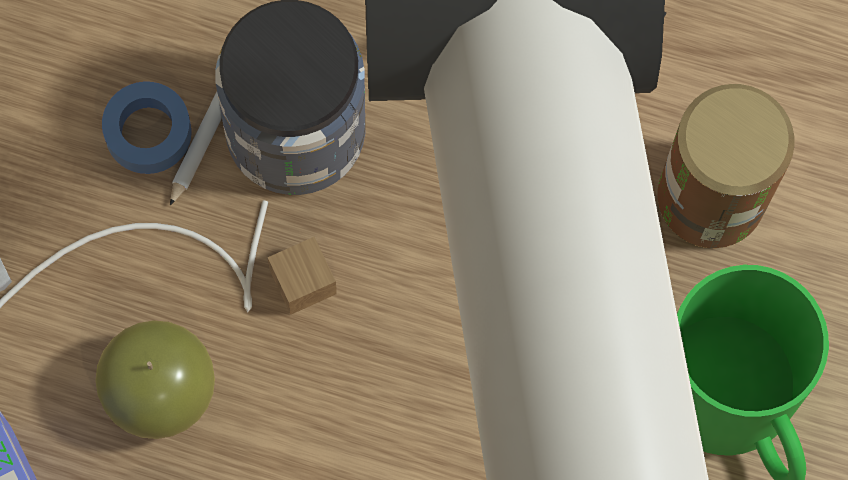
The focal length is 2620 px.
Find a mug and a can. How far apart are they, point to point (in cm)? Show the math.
Mug: pixel (752, 361), depth ≈ 156.3 cm
Can: pixel (725, 165), depth ≈ 147.1 cm
Offset in the image plane ≈ 11.7 cm
Depth offset = 156.3 - 147.1 = 9.2 cm
Distance = √(offset in the image plane² + depth offset²) = √(11.7² + 9.2²) = 14.9 cm
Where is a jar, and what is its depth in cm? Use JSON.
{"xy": [292, 97], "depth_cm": 147.6}
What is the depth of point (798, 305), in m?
1.482
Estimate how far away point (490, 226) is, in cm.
99.7
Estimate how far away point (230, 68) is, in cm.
148.0
